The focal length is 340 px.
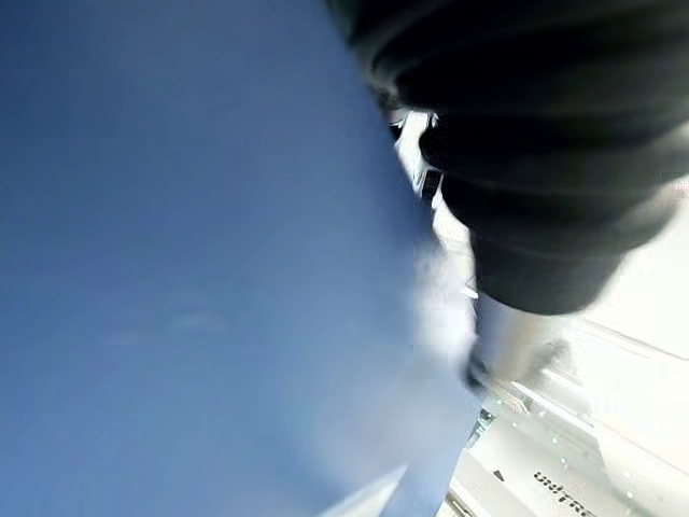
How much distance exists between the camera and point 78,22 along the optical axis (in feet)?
0.20

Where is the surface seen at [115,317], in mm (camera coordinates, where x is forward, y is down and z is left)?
(88, 10, 62)

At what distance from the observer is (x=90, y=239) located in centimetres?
9.6

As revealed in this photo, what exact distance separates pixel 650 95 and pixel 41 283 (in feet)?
0.47

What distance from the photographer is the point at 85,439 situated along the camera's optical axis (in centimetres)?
7.1

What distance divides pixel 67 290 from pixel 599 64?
0.14 metres

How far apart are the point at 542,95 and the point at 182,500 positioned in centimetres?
16.2

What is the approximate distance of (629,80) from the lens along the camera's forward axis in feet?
0.27

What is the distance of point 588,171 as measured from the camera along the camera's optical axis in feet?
0.34

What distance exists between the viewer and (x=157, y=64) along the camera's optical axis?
0.07 meters

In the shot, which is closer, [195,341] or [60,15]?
[60,15]

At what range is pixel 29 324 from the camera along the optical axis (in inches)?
2.40

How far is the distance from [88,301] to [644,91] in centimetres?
14.9

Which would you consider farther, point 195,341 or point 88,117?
point 195,341

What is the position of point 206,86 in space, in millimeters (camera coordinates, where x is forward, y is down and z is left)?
(84, -47, 36)

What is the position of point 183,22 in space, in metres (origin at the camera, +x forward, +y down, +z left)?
(0.074, -0.056, 0.037)

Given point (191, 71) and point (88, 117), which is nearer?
point (88, 117)

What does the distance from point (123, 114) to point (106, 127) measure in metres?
0.01

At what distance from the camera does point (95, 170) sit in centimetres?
9.1

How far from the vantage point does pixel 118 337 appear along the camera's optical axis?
0.287 feet
